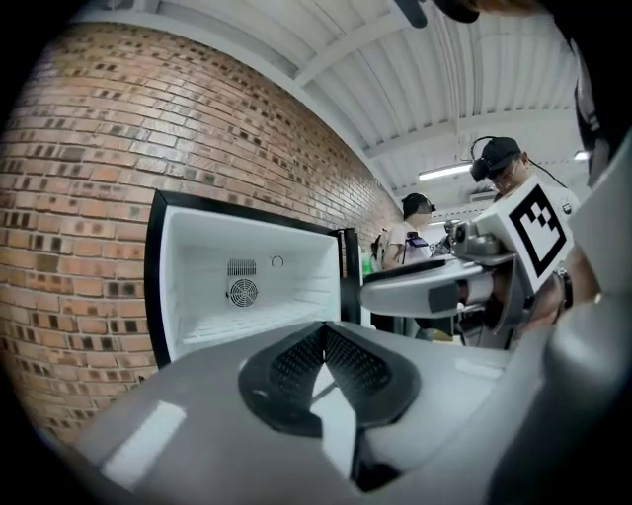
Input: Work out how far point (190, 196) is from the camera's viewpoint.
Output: Somewhere near 17 cm.
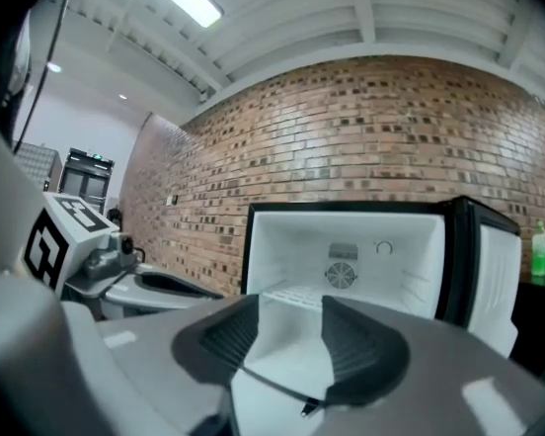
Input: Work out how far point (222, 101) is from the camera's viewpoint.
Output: Somewhere near 137 cm.
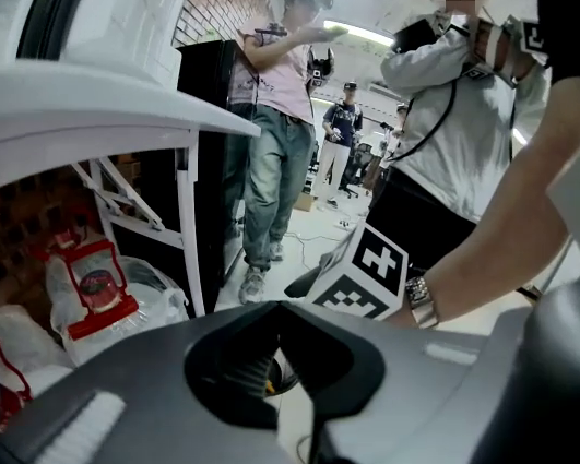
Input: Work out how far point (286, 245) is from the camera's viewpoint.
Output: Somewhere near 133 cm.
